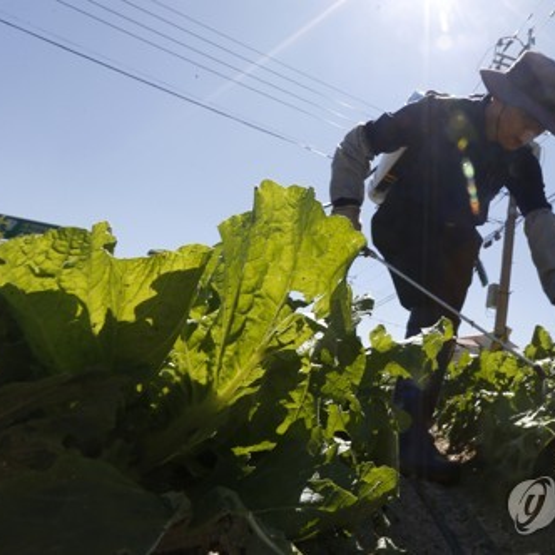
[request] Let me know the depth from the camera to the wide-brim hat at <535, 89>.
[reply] 2.90 meters
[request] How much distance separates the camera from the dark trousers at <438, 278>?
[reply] 2.69 meters
